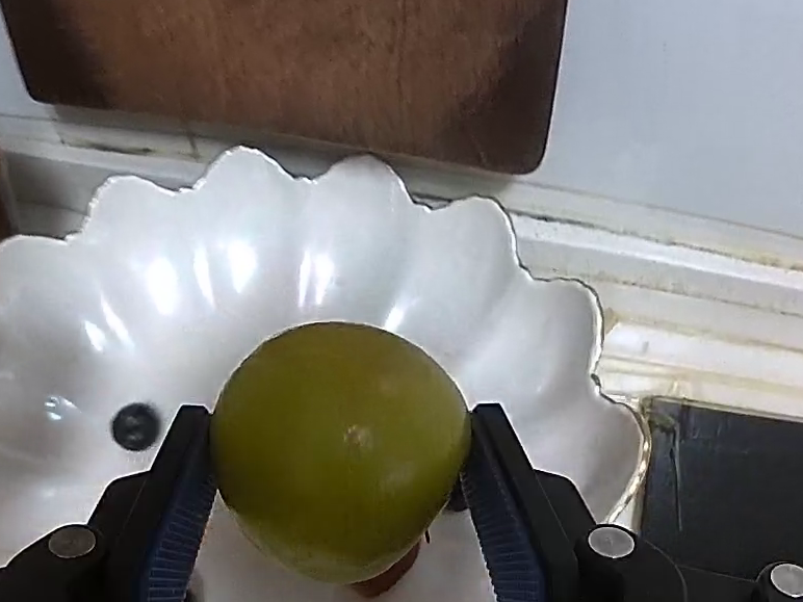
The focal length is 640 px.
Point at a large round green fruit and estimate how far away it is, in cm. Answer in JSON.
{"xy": [338, 439], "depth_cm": 9.7}
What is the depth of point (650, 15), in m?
0.217
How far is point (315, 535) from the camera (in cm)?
9.6
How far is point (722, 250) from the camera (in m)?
0.276
